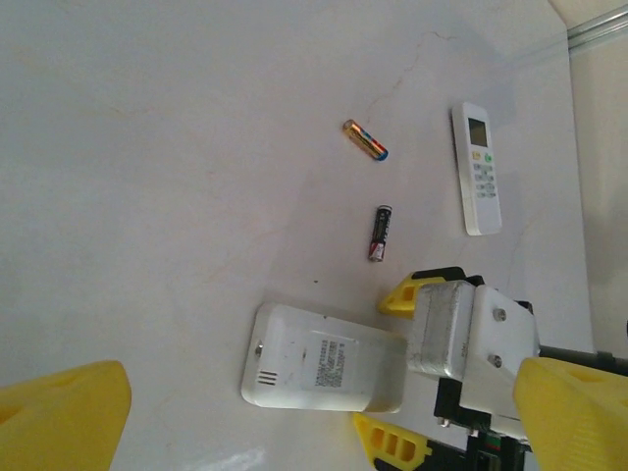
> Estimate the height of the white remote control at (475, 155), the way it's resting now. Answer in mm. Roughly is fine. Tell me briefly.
The white remote control at (475, 155) stands 17 mm high.
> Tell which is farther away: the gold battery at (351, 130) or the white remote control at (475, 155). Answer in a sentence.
Of the pair the gold battery at (351, 130) and the white remote control at (475, 155), the one farther out is the white remote control.
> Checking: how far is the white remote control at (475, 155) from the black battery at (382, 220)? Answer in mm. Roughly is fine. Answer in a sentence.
A straight line from the white remote control at (475, 155) to the black battery at (382, 220) would be 156 mm long.
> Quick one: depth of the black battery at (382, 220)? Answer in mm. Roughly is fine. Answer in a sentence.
Relative to the camera, the black battery at (382, 220) sits at a depth of 288 mm.
